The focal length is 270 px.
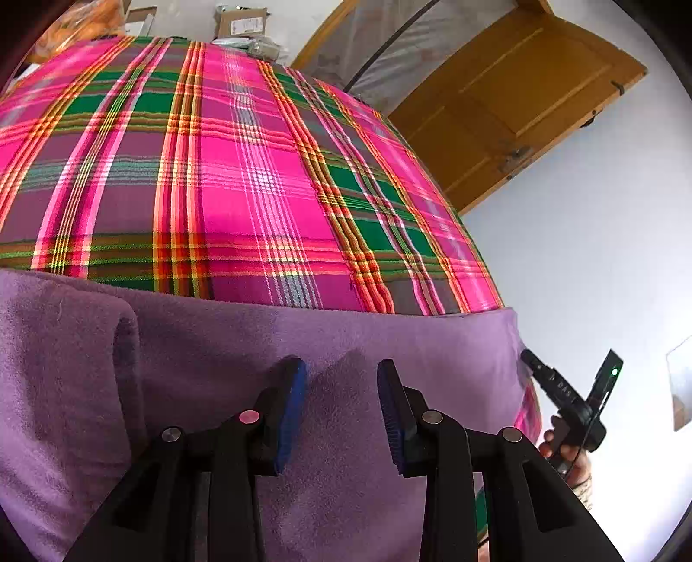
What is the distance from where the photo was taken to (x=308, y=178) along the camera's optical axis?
0.21m

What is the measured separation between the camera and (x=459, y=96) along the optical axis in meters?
1.09

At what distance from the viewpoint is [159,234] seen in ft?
0.37

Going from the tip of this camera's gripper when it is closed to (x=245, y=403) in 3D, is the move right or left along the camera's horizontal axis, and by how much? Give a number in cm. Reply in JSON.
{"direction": "left", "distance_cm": 4.2}

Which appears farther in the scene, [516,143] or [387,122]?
[516,143]

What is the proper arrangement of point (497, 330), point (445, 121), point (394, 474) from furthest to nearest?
1. point (445, 121)
2. point (497, 330)
3. point (394, 474)

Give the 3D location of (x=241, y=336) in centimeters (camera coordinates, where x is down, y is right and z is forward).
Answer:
(1.7, -4.5, 11.0)

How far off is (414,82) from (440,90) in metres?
0.27

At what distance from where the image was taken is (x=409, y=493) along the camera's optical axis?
0.426ft

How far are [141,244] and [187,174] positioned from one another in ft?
0.21

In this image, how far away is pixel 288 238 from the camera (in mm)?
168

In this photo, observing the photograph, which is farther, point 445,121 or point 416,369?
point 445,121

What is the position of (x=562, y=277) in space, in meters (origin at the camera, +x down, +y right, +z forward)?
(-0.087, 0.968, 0.901)

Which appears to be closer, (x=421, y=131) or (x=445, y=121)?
(x=445, y=121)

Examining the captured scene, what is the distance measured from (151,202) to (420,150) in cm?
152.0

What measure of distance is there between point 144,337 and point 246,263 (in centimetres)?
7.2

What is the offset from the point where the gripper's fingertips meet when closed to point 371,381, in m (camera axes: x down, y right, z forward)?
(0.012, 0.015, 0.014)

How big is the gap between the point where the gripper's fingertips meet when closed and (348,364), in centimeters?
1.0

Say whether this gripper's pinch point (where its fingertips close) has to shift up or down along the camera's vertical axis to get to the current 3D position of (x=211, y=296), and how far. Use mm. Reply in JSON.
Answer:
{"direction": "up", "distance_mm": 35}

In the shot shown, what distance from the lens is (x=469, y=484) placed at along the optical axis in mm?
49

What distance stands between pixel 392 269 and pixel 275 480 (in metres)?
0.18

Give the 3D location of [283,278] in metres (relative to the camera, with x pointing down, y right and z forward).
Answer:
(-0.011, -0.036, 0.153)

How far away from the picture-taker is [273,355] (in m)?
0.12

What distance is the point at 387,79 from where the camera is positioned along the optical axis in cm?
131.1

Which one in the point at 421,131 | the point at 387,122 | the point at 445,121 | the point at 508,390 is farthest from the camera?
the point at 421,131

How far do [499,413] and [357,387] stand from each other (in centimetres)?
19.6

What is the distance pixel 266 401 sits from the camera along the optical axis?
8.8 cm
